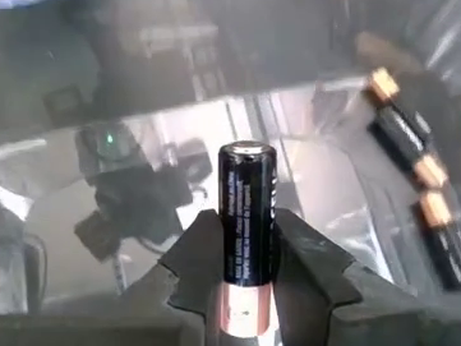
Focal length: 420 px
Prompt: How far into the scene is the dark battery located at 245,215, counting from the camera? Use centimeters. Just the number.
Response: 9.8

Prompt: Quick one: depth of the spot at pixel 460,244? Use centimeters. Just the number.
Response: 20.3

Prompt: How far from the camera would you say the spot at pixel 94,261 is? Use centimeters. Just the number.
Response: 18.7

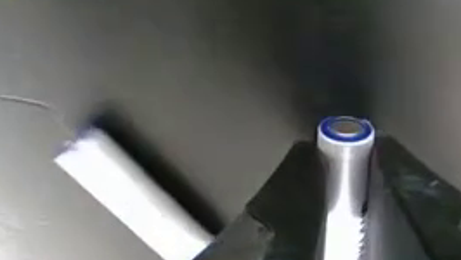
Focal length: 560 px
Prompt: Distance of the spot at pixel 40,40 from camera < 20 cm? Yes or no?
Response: yes

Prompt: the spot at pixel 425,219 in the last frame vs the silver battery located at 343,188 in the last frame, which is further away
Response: silver battery located at 343,188 in the last frame

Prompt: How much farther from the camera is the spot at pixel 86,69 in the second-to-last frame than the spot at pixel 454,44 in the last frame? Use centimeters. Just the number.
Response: 11.1

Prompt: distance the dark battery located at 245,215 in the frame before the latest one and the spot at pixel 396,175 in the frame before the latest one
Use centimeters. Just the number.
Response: 14.3

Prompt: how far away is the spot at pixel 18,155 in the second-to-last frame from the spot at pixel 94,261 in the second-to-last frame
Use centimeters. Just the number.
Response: 6.8

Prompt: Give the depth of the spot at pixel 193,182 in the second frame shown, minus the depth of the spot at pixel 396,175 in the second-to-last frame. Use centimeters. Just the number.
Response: -8.4

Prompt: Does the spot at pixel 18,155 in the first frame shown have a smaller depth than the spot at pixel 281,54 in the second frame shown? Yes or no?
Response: no

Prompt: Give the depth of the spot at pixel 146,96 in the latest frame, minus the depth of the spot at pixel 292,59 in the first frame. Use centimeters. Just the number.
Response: -11.4

